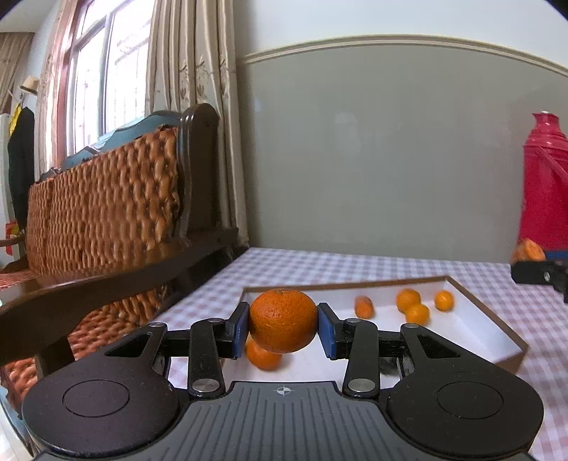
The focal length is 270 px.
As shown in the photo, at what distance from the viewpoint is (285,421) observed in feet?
0.16

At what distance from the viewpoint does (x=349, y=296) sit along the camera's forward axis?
1.243 ft

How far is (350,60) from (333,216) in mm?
410

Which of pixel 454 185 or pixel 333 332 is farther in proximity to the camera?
pixel 454 185

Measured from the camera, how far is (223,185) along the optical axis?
0.69 meters

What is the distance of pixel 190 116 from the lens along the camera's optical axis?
55.5cm

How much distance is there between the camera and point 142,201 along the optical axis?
1.992ft

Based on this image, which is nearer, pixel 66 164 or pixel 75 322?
pixel 75 322

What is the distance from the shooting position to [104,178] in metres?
0.69

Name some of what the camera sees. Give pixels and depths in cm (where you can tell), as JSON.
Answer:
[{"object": "shallow box", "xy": [497, 312]}, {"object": "big orange", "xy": [283, 321], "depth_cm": 12.6}]

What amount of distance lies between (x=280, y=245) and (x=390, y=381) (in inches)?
21.59

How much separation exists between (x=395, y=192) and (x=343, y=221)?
0.15 meters

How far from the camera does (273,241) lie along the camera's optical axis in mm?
749

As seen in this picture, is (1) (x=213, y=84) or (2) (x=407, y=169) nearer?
(2) (x=407, y=169)

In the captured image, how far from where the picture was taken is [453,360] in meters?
0.06

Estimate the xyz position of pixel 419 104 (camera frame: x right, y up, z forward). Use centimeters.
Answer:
(31.9, 33.1, 50.2)

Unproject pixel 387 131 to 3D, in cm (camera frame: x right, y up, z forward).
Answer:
(24.3, 26.7, 55.5)

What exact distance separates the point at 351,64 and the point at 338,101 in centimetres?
11.1
